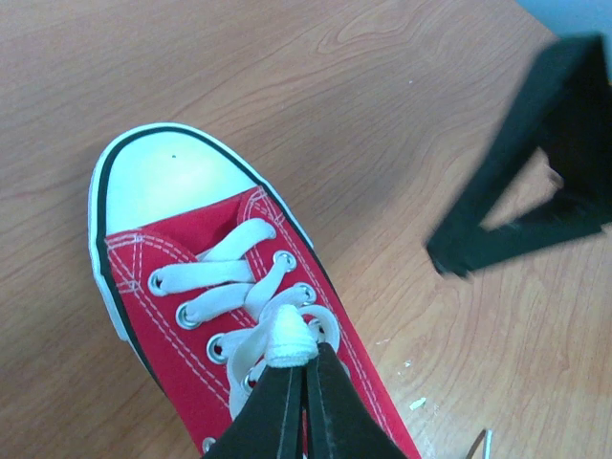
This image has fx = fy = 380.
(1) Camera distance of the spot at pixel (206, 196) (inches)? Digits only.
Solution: 6.0
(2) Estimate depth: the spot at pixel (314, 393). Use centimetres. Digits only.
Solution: 7.1
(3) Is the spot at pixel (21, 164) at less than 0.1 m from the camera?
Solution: No.
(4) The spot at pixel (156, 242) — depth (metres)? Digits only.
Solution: 0.138
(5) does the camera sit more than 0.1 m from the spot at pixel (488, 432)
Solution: Yes.
